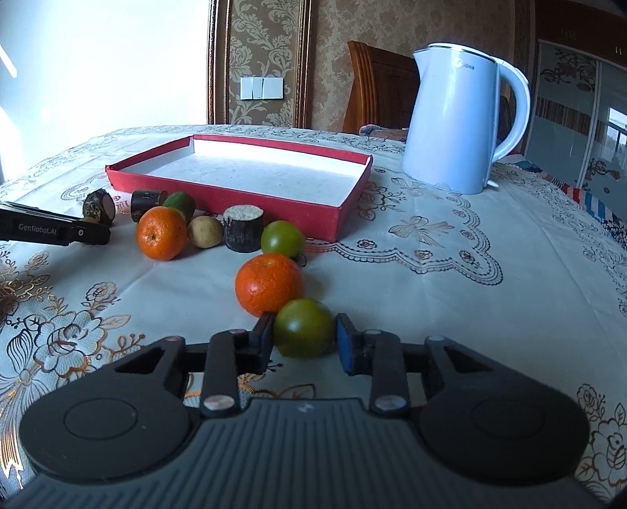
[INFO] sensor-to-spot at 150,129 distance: 75.0 cm
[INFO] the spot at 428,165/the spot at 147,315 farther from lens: the spot at 428,165
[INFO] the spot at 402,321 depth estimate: 17.8 cm
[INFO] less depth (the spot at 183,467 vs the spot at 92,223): the spot at 183,467
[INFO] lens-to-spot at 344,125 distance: 128.9 cm
